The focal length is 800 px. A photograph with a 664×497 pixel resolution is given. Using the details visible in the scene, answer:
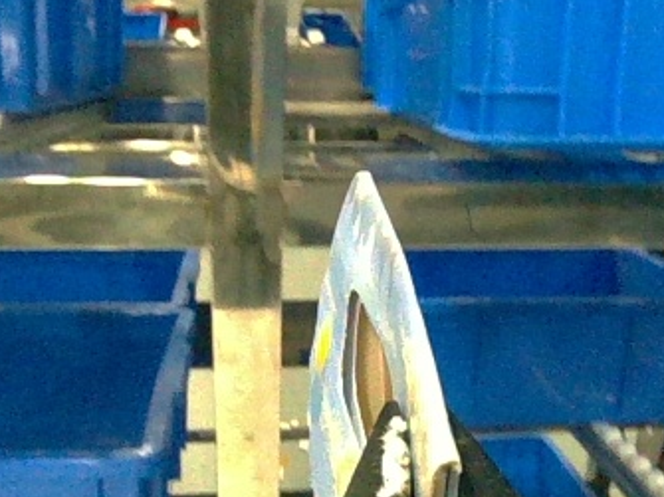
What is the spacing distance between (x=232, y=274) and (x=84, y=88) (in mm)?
495

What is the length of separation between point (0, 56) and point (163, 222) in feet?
1.11

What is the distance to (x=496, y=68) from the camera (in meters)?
0.40

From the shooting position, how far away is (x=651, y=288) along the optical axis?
3.755 feet

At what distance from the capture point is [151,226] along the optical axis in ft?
1.33

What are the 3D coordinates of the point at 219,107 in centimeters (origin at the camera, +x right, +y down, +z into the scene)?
(-5.3, -6.7, 38.0)

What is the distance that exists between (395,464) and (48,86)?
68.2 centimetres

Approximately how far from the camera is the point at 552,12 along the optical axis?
385 millimetres

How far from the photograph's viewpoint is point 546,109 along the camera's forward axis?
397 mm

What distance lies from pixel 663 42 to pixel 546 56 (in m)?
0.06

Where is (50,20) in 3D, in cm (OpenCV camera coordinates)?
(-24.3, -19.8, 69.1)

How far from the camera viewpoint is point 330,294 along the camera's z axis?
167 mm

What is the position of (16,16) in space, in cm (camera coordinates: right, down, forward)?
(-25.3, -18.7, 64.3)

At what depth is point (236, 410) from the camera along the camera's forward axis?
1.493 ft

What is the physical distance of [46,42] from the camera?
2.248ft

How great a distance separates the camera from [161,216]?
403mm
